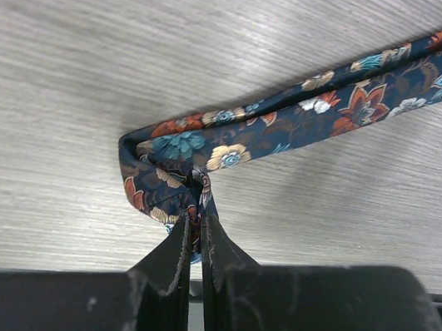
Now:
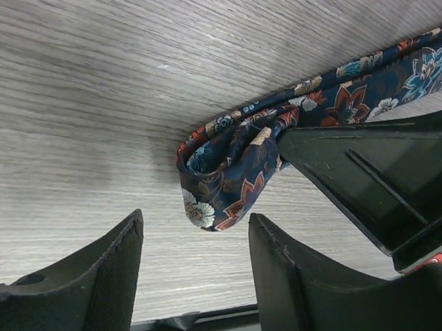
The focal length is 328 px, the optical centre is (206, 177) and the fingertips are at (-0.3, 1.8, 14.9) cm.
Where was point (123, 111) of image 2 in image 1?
[126, 75]
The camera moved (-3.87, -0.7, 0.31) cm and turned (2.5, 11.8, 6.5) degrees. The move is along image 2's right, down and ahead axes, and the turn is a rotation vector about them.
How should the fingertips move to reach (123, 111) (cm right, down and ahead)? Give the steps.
Match in image 1: (126, 75)
Lens distortion: small
Without the rotation = (126, 75) rotated by (-2.5, -11.8, -6.5) degrees = (40, 97)
Parallax in x = 40 − 123 = -83 px
Pixels from centre = 40 − 206 = -166 px
Depth = (focal length × move right − pixels from centre × move ahead) / parallax = (328 × (-3.87) − (-166) × 0.31) / (-83) = (-1269.36 − (-51.46)) / (-83) = -1217.9 / (-83) = 14.7 cm
Right of the camera = (x − centre x) × depth / focal length = (123 − 206) × 14.7 / 328 = -3.7 cm
Down from the camera = (y − centre y) × depth / focal length = (111 − 177) × 14.7 / 328 = -3.0 cm
From the fingertips = (right, down, depth) − fingertips = (-3.7, -3.0, 14.7) − (-0.3, 1.8, 14.9) = (-3.4, -4.8, -0.2) cm
Between the fingers? no
